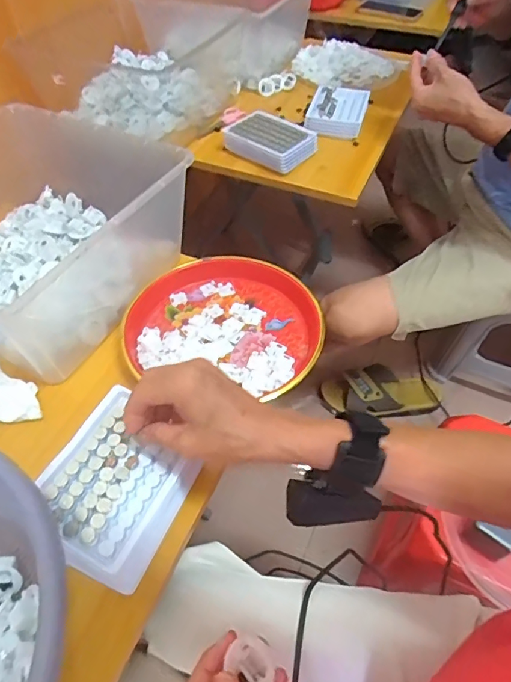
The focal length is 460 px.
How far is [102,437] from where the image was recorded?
0.39m

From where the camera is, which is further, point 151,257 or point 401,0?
point 401,0

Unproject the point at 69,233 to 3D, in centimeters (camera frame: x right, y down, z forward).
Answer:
(-24.3, -14.0, 60.2)

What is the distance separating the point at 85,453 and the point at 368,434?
227mm

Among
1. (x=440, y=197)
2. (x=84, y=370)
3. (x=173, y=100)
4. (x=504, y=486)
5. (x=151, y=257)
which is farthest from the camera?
(x=440, y=197)

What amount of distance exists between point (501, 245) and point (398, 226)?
53.1 centimetres

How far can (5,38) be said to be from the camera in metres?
0.75

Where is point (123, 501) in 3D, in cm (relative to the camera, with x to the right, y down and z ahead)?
(-10.2, 12.4, 35.7)

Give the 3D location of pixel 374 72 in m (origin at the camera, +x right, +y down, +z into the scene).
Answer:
(0.248, -0.558, 0.959)

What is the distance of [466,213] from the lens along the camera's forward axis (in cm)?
87.6

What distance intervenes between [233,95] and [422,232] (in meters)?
0.54

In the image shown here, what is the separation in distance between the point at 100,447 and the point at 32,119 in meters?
0.47

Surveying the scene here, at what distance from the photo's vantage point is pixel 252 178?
762mm

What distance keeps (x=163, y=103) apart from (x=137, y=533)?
76.3 cm

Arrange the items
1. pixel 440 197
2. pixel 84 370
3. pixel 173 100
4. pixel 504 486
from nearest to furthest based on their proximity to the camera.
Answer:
pixel 504 486 → pixel 84 370 → pixel 173 100 → pixel 440 197

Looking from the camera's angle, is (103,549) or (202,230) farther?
(202,230)

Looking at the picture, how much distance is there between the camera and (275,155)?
0.73m

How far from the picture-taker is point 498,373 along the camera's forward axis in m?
1.00

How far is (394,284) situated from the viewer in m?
0.73

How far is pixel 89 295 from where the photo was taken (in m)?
0.55

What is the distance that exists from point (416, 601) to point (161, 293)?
1.410 ft

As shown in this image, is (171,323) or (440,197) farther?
(440,197)

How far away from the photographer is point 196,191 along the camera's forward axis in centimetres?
100.5
